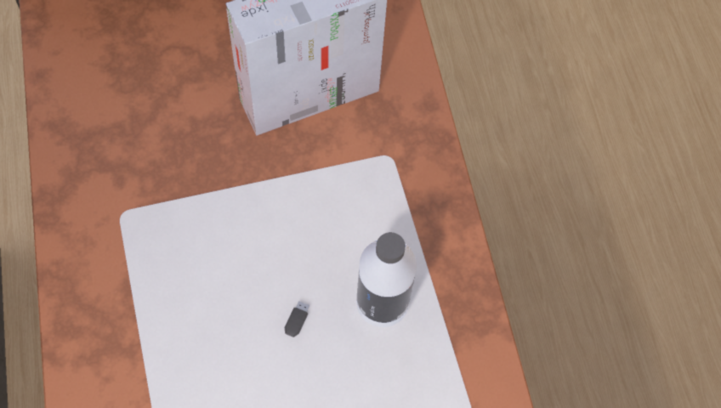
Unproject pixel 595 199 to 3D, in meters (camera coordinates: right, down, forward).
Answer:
(0.498, -0.010, 2.137)

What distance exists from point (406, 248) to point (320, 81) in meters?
0.269

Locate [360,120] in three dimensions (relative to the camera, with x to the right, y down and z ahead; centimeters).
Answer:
(0.1, -10.7, 128.7)

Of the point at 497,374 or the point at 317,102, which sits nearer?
the point at 497,374

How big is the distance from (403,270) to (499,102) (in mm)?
1248

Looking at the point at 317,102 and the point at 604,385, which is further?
the point at 604,385

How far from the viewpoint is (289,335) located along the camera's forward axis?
115.1cm

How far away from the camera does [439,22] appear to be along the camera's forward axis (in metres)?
2.327

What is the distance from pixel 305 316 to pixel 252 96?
26.6 centimetres

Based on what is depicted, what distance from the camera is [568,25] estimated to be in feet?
7.661

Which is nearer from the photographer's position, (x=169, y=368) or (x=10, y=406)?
(x=169, y=368)

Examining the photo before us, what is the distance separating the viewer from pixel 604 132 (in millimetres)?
2211

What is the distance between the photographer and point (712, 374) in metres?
1.974

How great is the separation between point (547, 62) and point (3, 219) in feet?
4.034

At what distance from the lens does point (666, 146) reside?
220.0 cm

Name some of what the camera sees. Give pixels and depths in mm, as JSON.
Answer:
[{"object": "plug", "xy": [297, 320], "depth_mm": 1155}]

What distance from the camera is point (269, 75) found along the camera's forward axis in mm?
1167

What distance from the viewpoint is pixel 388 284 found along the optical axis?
1.056 meters
